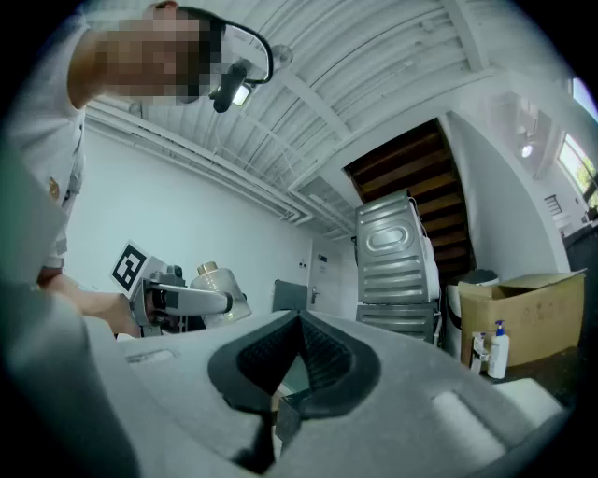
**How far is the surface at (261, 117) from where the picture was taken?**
Around 4.3ft.

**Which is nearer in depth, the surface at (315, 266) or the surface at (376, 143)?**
I'd say the surface at (376, 143).

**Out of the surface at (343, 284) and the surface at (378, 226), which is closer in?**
The surface at (378, 226), it seems.

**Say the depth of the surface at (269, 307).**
Looks like 6.6ft.

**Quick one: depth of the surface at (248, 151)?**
About 5.8ft from the camera.

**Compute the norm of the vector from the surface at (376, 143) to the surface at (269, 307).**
Best guess: 8.4ft.

